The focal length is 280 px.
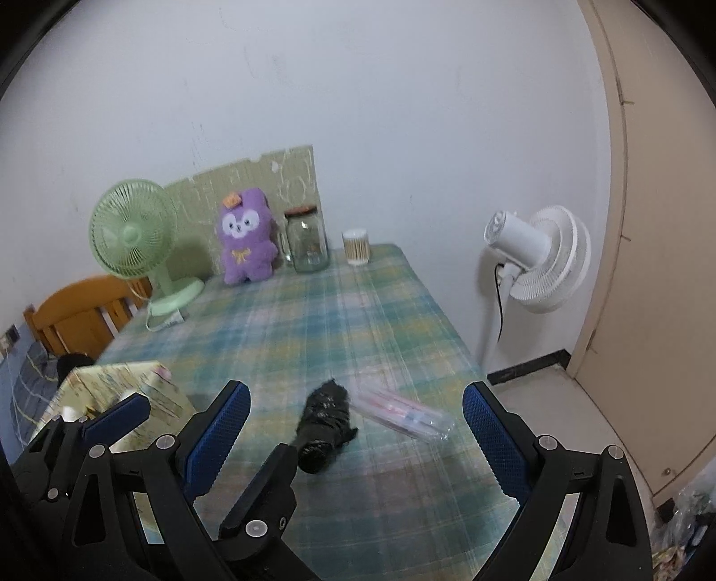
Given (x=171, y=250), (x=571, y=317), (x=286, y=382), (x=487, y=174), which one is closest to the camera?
(x=286, y=382)

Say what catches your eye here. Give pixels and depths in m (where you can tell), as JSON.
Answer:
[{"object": "wooden chair", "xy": [85, 313]}, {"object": "purple plush toy", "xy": [246, 246], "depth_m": 0.566}, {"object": "beige door", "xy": [662, 224]}, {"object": "white floor fan", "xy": [537, 259], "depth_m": 0.550}, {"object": "glass jar", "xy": [309, 244]}, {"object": "clear plastic packet", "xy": [403, 411]}]

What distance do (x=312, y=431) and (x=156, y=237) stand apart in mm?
510

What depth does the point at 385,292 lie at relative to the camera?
1.584 ft

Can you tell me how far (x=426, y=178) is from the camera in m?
0.632

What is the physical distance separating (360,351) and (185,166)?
62.6cm

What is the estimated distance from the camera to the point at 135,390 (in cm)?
23.0

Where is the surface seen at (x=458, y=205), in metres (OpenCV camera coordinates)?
(0.276, -0.277, 0.676)

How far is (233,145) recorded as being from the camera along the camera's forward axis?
53.2cm

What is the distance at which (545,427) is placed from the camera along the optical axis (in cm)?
86.2

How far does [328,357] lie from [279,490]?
0.270 m

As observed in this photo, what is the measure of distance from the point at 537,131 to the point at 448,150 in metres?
0.330

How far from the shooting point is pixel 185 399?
0.812 feet

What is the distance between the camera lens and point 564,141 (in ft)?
1.885

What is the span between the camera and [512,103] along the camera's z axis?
0.523 metres

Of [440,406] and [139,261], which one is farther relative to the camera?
[139,261]

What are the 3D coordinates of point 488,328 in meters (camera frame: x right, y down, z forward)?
(0.477, 0.074, 0.910)

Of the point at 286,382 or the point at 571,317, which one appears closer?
the point at 286,382
